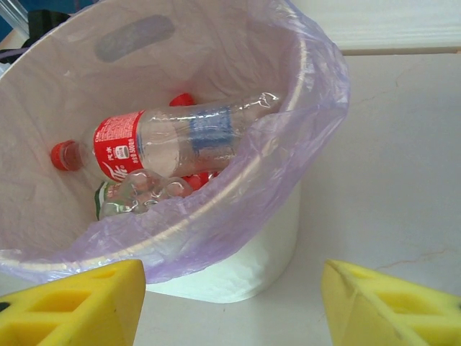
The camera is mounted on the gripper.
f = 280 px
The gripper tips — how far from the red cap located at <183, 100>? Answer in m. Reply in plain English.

0.290 meters, roughly.

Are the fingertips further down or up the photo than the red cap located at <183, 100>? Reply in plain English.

In the photo, the fingertips appear further down.

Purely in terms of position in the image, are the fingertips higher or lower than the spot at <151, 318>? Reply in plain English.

In the image, the fingertips appear higher than the spot at <151, 318>.

